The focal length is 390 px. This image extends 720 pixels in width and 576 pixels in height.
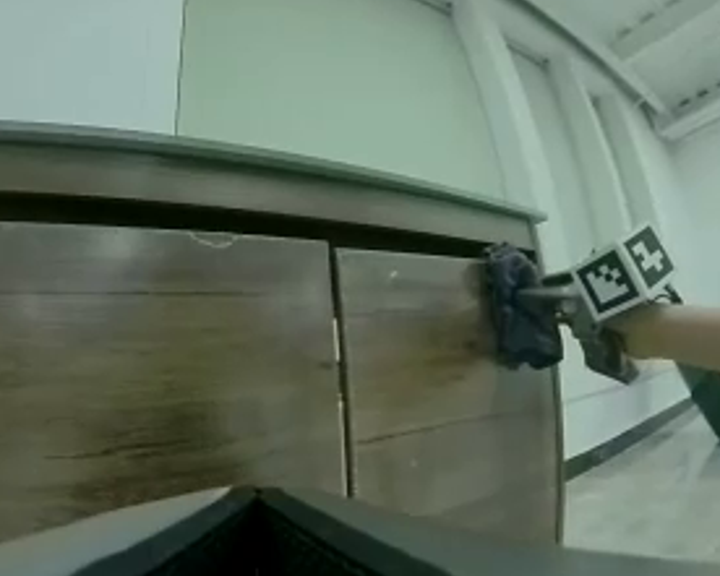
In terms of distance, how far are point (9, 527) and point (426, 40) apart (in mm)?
2329

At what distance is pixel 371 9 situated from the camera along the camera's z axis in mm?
1727

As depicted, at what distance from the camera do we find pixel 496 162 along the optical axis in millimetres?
1934

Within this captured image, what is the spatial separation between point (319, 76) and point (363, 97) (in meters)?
0.201

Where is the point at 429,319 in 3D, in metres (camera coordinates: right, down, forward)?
(0.081, 0.036, 0.469)

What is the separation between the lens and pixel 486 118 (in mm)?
1971

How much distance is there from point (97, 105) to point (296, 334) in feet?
2.879

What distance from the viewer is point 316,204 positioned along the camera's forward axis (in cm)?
40.8

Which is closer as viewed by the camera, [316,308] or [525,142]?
[316,308]

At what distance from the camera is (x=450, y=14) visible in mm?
2126

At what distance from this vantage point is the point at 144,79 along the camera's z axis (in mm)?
875

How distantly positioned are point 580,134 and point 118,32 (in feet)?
9.139

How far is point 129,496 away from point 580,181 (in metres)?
2.950

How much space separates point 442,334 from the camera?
18.77 inches

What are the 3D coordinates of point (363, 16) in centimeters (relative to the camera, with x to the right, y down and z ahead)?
(7.7, -126.1, 167.3)

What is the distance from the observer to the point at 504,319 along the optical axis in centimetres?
53.1

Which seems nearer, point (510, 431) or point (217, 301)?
point (217, 301)

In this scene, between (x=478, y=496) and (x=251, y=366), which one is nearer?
(x=251, y=366)

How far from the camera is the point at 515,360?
0.538m

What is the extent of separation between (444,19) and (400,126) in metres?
1.054

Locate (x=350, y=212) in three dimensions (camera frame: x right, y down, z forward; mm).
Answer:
(-8, -83, 432)

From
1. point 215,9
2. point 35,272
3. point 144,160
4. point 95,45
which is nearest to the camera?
point 35,272

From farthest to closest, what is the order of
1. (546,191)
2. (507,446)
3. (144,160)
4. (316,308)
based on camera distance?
1. (546,191)
2. (507,446)
3. (316,308)
4. (144,160)
